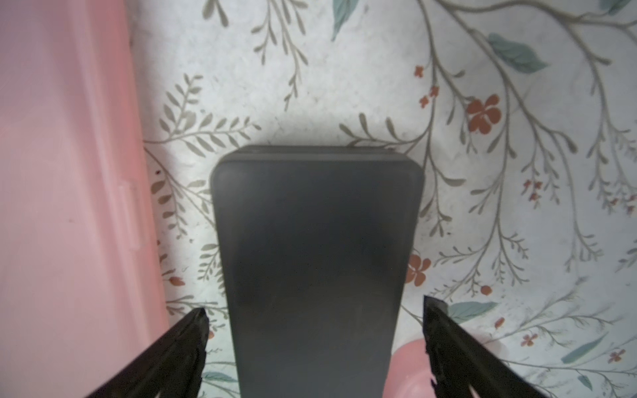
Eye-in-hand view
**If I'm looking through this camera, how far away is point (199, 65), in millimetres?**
around 78 mm

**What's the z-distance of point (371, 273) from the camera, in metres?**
around 0.084 m

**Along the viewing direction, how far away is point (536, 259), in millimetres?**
around 126 mm

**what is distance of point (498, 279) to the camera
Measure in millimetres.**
around 128 mm

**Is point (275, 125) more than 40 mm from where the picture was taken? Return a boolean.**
true

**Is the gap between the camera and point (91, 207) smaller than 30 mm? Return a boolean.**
false

